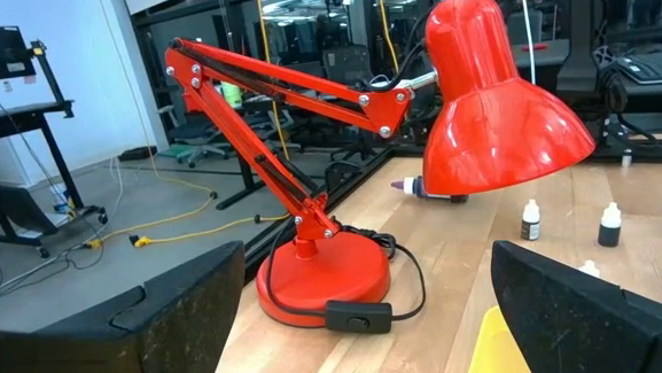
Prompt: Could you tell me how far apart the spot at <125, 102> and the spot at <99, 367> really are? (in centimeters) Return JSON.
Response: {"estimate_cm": 448.3}

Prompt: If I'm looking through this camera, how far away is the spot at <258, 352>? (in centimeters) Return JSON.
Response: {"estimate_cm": 33.2}

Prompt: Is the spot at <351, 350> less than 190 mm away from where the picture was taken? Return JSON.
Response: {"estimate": false}

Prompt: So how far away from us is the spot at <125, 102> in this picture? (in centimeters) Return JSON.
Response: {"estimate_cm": 390.2}

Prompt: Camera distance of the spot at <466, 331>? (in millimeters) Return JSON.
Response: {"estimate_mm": 319}

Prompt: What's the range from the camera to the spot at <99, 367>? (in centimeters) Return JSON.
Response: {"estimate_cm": 5.0}

